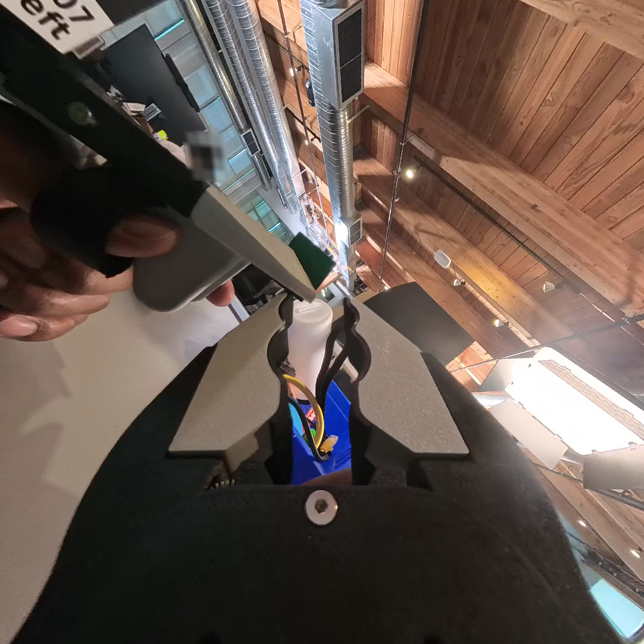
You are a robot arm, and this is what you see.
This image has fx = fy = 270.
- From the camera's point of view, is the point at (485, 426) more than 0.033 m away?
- yes
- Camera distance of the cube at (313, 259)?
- 0.135 m
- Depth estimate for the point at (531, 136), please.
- 2.251 m
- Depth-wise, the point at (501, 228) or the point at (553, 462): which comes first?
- the point at (553, 462)
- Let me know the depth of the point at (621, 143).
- 1.836 m
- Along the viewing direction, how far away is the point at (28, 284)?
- 0.116 m
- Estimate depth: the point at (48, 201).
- 0.090 m
